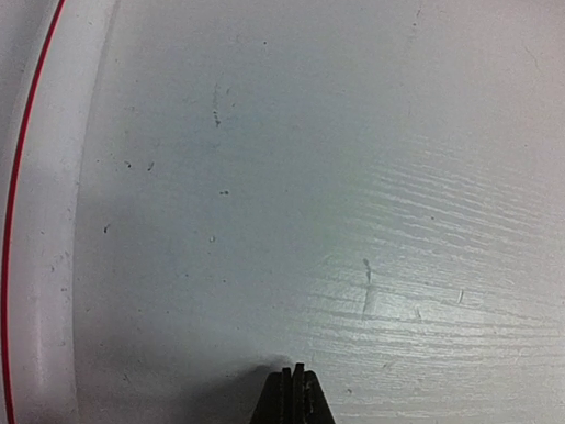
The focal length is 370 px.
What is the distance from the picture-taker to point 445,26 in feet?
0.436

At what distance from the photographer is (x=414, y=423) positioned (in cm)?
9.7

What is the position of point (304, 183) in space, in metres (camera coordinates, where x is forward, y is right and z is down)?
(0.113, 0.007, -0.008)

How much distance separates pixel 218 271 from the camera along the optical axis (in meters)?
0.105

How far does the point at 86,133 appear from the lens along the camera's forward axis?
0.113m

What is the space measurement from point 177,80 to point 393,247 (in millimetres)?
90

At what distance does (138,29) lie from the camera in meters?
0.124

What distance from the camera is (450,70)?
0.127 m

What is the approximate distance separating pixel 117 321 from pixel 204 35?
10.2cm

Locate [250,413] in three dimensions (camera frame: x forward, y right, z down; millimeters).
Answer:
(96, -9, 58)

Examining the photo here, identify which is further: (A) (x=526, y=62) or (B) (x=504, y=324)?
(A) (x=526, y=62)

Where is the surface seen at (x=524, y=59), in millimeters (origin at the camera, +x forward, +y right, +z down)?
(133, 108, -67)

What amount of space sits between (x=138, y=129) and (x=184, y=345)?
69 mm

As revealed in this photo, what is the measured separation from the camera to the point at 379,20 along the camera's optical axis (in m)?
0.131

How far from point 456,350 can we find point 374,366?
0.028m

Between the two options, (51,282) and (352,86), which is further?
(352,86)

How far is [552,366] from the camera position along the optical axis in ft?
0.336

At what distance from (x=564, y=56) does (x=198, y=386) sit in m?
0.210

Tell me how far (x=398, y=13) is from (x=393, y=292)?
0.109 meters

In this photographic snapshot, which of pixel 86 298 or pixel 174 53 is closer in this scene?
pixel 86 298

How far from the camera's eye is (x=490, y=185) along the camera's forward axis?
117mm
